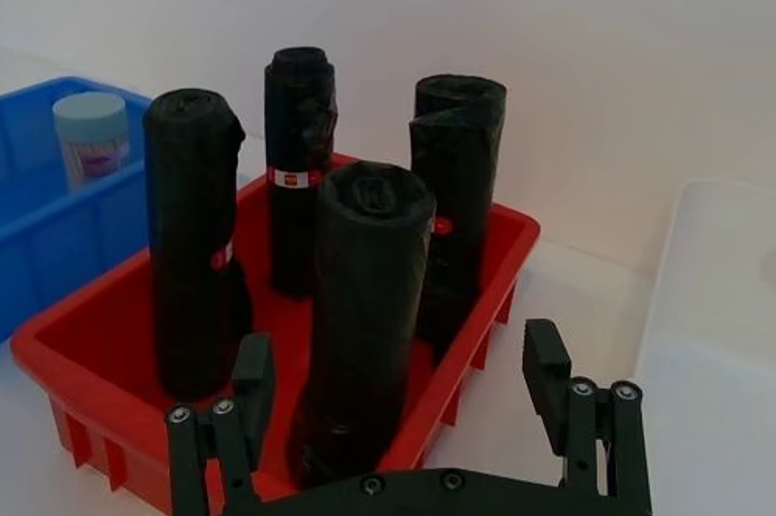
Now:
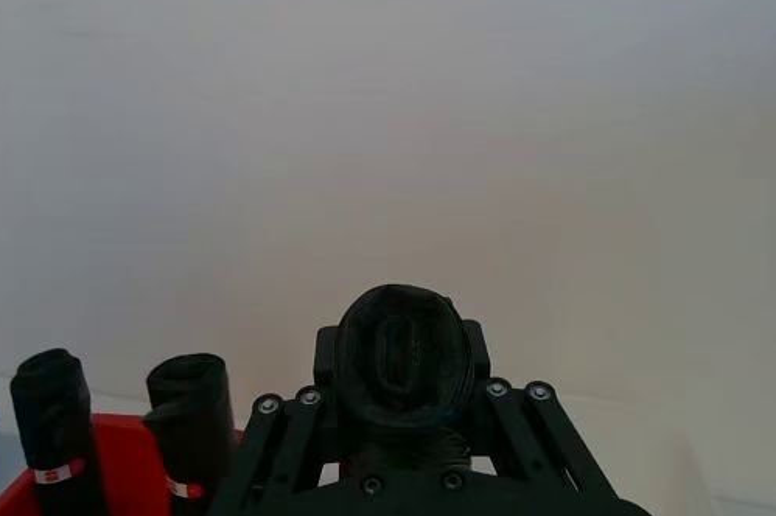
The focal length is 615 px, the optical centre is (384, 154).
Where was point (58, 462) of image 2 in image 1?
[299, 167]
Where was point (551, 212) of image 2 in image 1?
out of view
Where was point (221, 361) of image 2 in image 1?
[502, 87]
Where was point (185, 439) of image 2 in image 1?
[451, 158]
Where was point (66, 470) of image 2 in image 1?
[305, 178]
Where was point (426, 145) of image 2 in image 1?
out of view
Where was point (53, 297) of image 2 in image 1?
[277, 44]
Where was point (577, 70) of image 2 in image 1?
out of view
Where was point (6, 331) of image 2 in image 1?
[225, 77]
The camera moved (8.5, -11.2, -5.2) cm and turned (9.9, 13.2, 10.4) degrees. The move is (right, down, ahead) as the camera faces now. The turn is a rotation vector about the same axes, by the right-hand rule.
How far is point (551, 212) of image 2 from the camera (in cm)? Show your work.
Same point in image 1: out of view, so can't triangulate
Depth: about 44.4 cm
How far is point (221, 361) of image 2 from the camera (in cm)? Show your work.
Same point in image 1: (502, 87)
Lens distortion: small
Without the rotation = (502, 87) rotated by (-9.9, -13.2, -10.4) degrees = (355, 187)
Parallax in y = 187 - 361 = -174 px
Pixels from centre = 187 - 154 = 33 px
Depth = (focal length * move down - pixels from centre * move ahead) / parallax = (615 * (-11.2) - 33 * (-5.2)) / (-174) = (-6888 - (-171.6)) / (-174) = -6716.4 / (-174) = 38.6 cm
